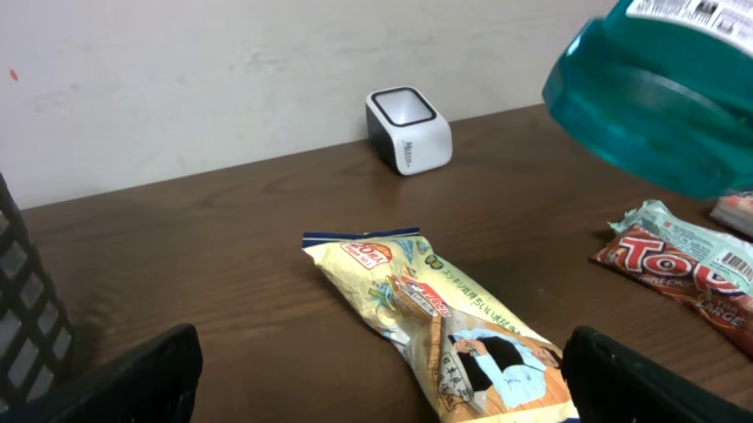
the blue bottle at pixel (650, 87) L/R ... Right.
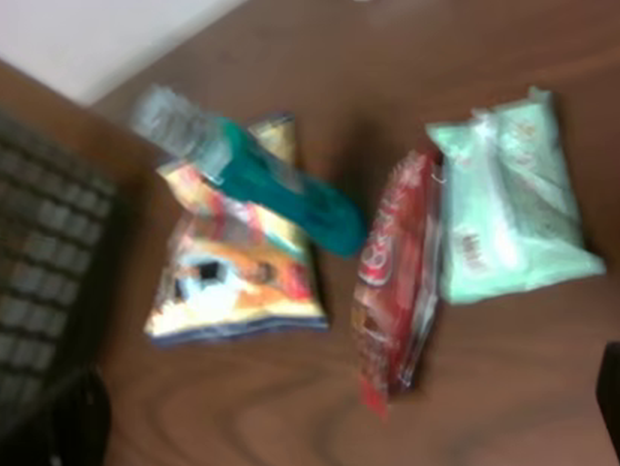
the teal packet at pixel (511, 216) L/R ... Right.
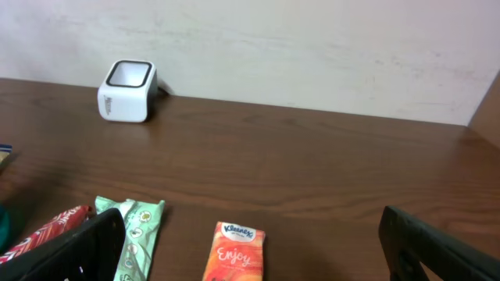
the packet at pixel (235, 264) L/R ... Left.
